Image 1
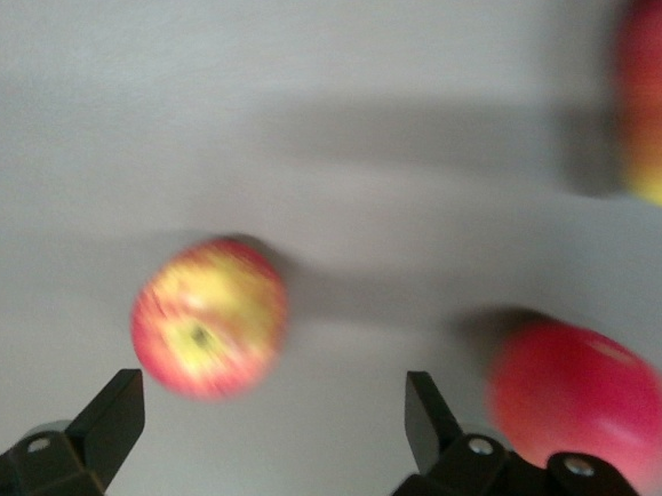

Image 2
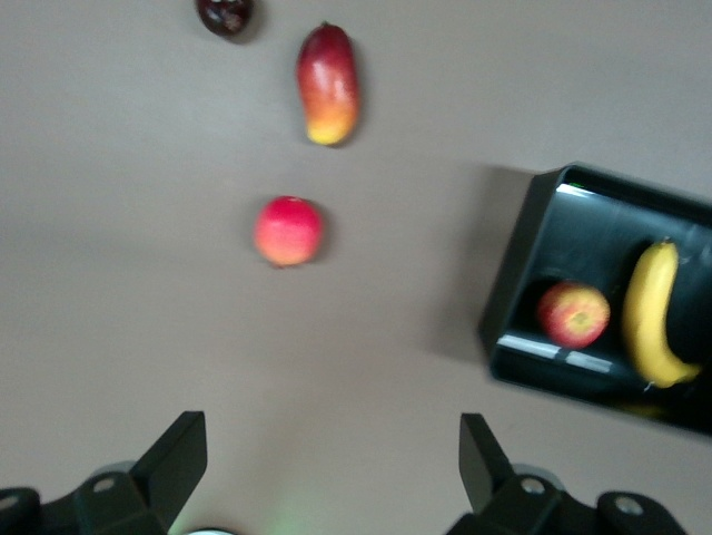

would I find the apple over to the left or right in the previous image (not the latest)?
left
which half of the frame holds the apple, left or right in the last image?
right
